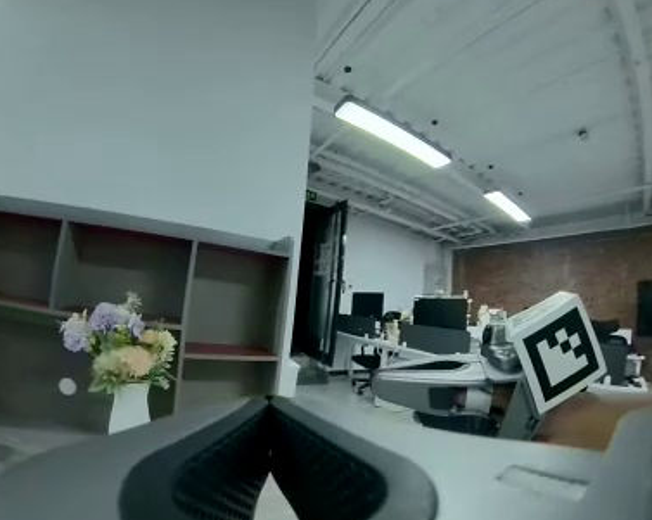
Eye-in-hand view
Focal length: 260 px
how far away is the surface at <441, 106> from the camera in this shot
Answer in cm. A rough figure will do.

Around 207 centimetres

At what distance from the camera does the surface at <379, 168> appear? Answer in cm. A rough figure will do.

Around 304 centimetres

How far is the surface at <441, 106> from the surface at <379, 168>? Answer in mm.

Around 1072 millimetres

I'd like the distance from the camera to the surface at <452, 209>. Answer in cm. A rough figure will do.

Around 384 centimetres

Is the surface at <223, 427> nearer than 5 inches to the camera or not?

Yes

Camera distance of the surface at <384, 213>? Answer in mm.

Around 4100 millimetres

